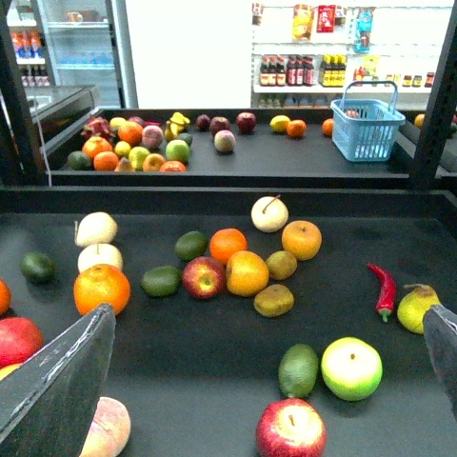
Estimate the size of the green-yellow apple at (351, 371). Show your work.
Actual size: about 8.5 cm
Edge pixels: (351, 337), (351, 400)
Size in the image = 400 - 337 = 63 px
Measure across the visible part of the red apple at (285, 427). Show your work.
Actual size: about 7.9 cm
Edge pixels: (257, 427), (325, 427)
Size in the image = 325 - 257 = 68 px
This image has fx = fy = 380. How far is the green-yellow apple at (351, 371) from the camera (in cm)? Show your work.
Depth = focal length * actual size / size in the image = 380 * 8.5 / 63 = 51.3 cm
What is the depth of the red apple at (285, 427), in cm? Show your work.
Depth = focal length * actual size / size in the image = 380 * 7.9 / 68 = 44.1 cm
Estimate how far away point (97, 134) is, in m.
1.39
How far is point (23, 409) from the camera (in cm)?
6.4
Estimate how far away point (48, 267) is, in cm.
74.6
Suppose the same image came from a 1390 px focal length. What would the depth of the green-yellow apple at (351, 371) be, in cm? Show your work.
Depth = focal length * actual size / size in the image = 1390 * 8.5 / 63 = 187.5 cm
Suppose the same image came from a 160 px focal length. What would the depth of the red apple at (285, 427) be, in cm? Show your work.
Depth = focal length * actual size / size in the image = 160 * 7.9 / 68 = 18.6 cm
